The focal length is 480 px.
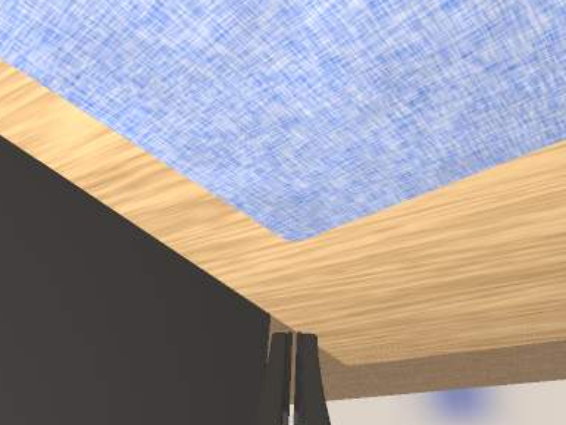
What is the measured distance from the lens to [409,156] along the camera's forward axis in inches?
15.39

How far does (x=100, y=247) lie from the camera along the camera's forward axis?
703 mm

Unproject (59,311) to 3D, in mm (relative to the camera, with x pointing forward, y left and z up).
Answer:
(625, 280, -124)

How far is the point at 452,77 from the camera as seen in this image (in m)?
0.321

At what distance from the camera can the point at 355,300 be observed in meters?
0.639

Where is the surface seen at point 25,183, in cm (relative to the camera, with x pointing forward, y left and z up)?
(62.7, 32.4, 3.8)

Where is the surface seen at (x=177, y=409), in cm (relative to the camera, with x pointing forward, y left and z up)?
(75.3, 16.0, -30.1)

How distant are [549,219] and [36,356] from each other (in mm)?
585

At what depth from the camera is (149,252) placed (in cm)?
78.3

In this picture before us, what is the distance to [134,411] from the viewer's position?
0.685 metres

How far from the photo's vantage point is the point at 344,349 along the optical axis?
0.804m

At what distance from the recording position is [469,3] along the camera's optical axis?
0.276 m

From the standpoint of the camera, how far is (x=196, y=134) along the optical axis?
38.7cm
